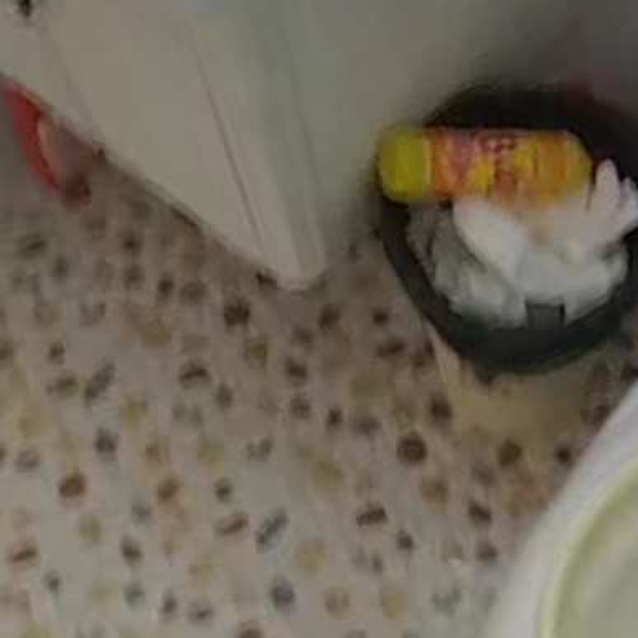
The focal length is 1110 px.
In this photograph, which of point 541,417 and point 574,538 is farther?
point 541,417

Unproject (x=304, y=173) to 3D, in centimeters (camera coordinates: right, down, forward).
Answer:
(-1.1, -11.9, 92.3)

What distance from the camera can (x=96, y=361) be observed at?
1.465 meters

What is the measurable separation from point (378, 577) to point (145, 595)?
273 mm

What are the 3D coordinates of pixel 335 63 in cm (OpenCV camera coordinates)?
(1.5, -21.6, 95.4)

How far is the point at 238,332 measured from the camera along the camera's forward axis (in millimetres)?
1452

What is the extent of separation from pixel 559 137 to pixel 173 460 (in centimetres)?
64.8

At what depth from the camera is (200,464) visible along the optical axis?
4.531ft

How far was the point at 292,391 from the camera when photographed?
1.412 metres

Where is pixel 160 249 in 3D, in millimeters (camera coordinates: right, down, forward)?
(-208, -91, 1512)

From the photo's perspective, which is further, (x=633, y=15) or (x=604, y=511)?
(x=633, y=15)

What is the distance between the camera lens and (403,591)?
1.284 meters

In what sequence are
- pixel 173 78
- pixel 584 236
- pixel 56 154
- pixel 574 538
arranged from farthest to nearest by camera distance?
1. pixel 56 154
2. pixel 584 236
3. pixel 173 78
4. pixel 574 538

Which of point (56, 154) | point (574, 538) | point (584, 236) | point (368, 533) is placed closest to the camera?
point (574, 538)

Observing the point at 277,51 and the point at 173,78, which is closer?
the point at 277,51

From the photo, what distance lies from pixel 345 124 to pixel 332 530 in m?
0.524

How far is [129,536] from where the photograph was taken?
1352 millimetres

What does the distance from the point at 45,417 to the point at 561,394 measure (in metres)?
0.648

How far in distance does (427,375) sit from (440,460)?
0.379 feet

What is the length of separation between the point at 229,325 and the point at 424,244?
0.409 metres

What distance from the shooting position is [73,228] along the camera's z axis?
1.547 m

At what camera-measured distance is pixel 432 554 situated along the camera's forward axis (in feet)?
4.262

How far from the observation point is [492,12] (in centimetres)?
117.6
